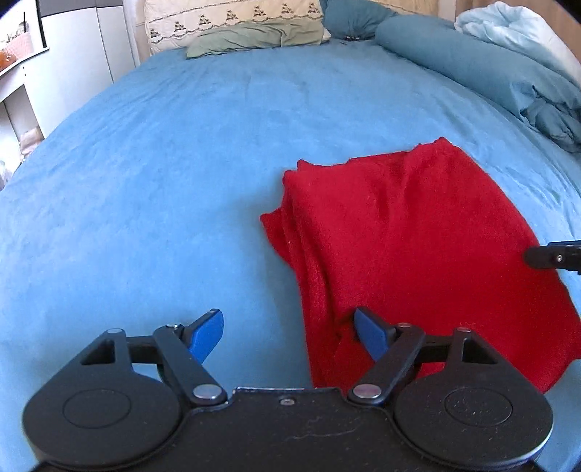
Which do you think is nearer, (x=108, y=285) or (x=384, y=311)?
(x=384, y=311)

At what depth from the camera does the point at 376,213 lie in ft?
0.629

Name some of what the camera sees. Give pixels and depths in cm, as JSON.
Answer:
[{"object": "blue bed sheet", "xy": [152, 174], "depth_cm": 28.1}, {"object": "red knit cloth", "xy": [410, 247], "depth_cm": 17.2}]

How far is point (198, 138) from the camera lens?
13.00 inches

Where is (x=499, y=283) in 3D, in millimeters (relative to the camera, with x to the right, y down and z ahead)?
(148, 22, 145)

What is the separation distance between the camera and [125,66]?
1133 millimetres

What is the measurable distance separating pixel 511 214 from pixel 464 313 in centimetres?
12.7

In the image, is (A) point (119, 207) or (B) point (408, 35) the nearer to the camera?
(A) point (119, 207)

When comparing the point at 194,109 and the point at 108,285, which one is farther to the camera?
the point at 194,109

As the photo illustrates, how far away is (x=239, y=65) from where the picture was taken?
2.214 feet

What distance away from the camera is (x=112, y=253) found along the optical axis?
0.204m

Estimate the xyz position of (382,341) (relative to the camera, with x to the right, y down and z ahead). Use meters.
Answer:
(0.039, 0.037, 0.102)

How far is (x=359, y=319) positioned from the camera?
130 millimetres

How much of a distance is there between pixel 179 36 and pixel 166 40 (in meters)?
0.085

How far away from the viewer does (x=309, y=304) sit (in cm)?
15.2

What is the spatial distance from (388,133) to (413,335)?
1.060ft

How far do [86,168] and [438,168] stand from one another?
468 millimetres

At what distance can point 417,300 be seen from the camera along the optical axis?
0.486 feet
